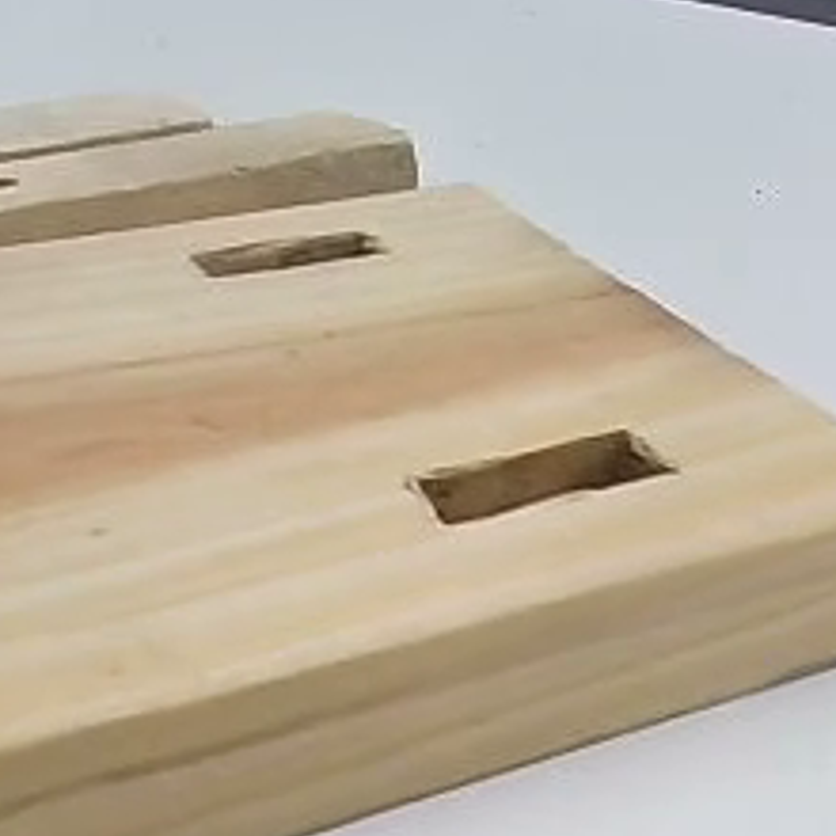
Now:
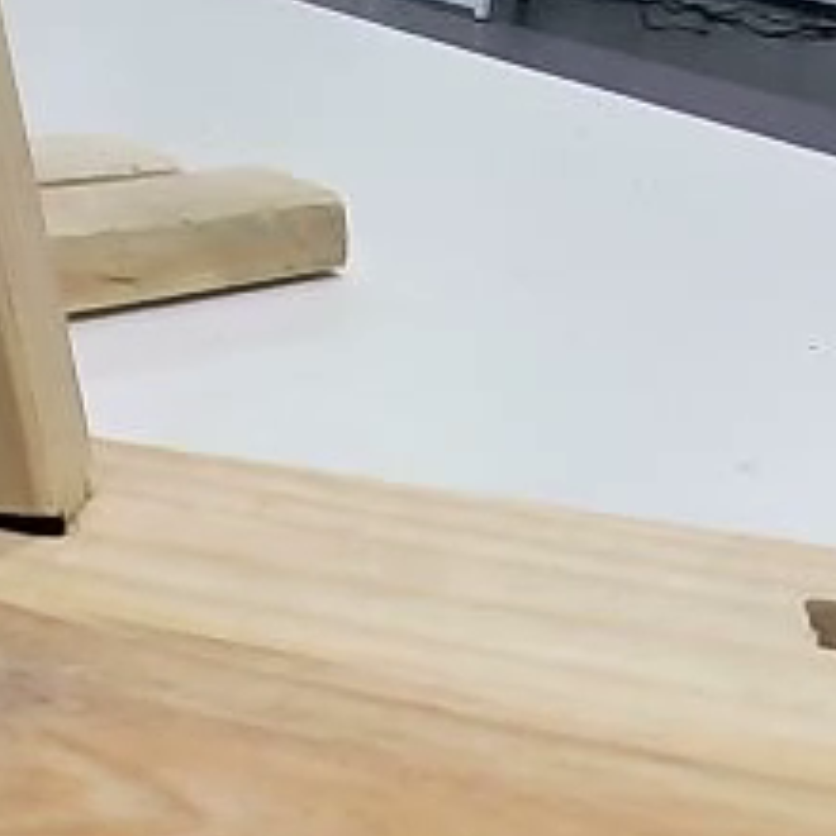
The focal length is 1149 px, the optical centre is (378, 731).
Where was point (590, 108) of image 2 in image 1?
out of view
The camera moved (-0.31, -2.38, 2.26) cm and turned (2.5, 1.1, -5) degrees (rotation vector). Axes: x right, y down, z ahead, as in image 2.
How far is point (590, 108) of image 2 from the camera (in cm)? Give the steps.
Same point in image 1: out of view, so can't triangulate
Estimated depth ≈ 47.0 cm
